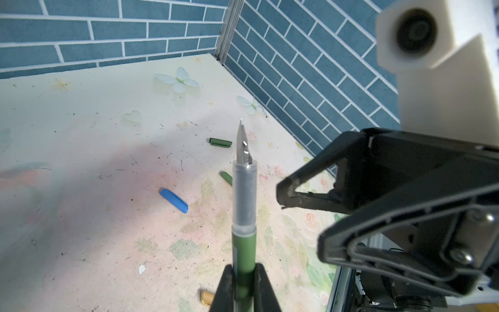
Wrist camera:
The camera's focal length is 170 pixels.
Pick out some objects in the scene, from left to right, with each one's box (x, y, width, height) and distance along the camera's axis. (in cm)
- blue pen cap: [160, 189, 28, 24]; 32.4 cm
- green pen cap: [209, 138, 23, 10]; 43.3 cm

